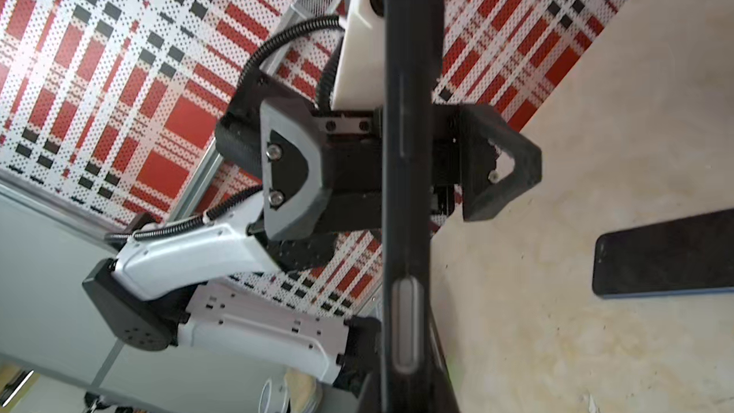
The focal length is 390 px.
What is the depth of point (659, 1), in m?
0.570
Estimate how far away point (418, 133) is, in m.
0.072
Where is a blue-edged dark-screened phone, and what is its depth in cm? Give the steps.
Location: (700, 252)
Endpoints: (675, 220), (679, 293)
Size in pixels = √((679 - 675)² + (293 - 220)²) = 73 px
Physical size ≈ 6.8 cm
Distance = focal length · physical size / size in pixels = 390 · 6.8 / 73 = 36.3 cm
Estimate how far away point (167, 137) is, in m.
0.690
